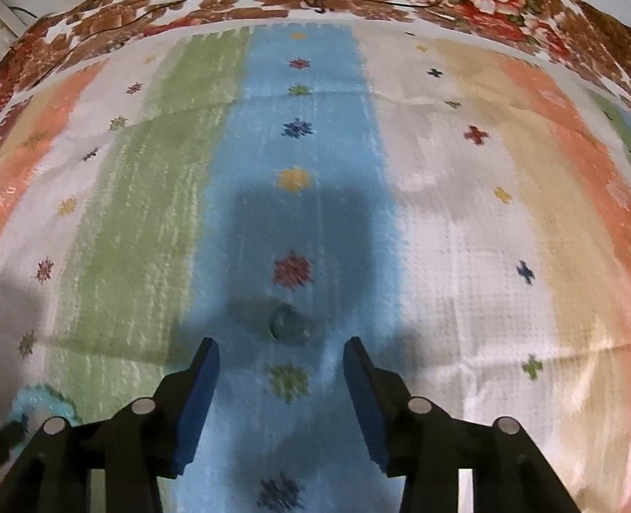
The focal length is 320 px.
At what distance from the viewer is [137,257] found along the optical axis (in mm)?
178

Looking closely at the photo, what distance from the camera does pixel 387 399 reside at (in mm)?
82

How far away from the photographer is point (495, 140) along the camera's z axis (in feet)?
0.720

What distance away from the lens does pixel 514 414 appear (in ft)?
0.433

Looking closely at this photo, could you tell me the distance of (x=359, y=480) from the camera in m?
0.121

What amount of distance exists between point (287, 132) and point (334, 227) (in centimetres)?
9.2

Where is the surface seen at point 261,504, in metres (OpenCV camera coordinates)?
(-0.023, 0.120, 0.115)

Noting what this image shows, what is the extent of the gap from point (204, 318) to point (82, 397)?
9.6cm

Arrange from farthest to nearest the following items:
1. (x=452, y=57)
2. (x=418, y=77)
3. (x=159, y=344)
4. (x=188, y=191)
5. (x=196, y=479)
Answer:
(x=452, y=57) > (x=418, y=77) > (x=188, y=191) > (x=159, y=344) > (x=196, y=479)

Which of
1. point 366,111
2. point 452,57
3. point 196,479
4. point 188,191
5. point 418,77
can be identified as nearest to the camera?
point 196,479

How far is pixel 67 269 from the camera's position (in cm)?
17.3

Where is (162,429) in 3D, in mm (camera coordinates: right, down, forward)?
(-39, 45, 66)

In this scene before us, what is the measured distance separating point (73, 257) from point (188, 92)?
0.189 metres

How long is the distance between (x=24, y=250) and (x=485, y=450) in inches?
12.58

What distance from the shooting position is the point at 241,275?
0.171 meters

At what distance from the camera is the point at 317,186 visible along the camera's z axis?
196 mm

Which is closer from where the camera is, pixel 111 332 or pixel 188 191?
pixel 111 332

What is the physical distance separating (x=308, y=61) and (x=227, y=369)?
0.292 meters

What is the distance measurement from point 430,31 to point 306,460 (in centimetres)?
48.6

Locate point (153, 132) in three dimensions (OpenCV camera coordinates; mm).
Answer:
(-139, -111, 233)

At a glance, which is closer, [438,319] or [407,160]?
[438,319]

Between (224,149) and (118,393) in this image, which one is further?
(224,149)

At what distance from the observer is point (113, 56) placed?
13.01 inches
